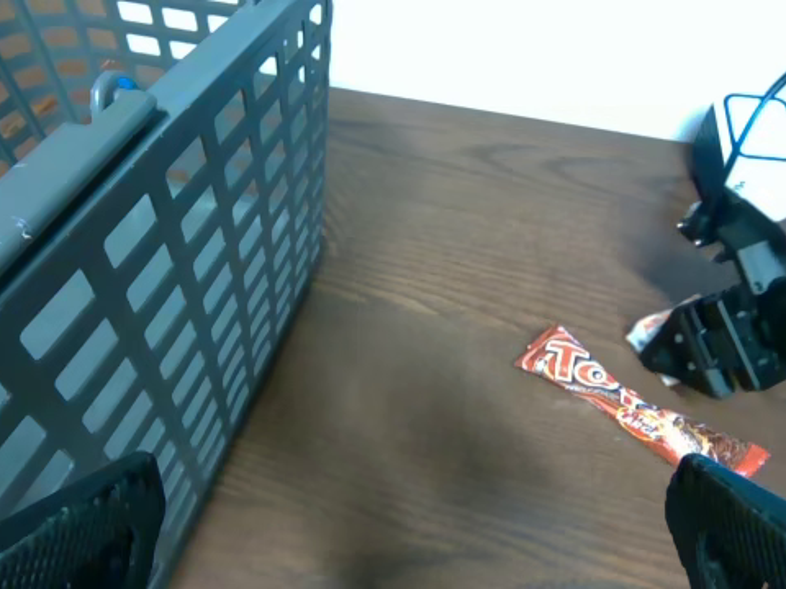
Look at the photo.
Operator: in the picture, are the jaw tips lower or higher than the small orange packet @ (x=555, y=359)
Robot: lower
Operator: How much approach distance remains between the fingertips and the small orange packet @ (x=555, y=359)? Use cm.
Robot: 28.0 cm
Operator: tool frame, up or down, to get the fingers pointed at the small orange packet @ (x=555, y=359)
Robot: down
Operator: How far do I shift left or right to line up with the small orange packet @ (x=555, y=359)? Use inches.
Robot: 4.4 in right
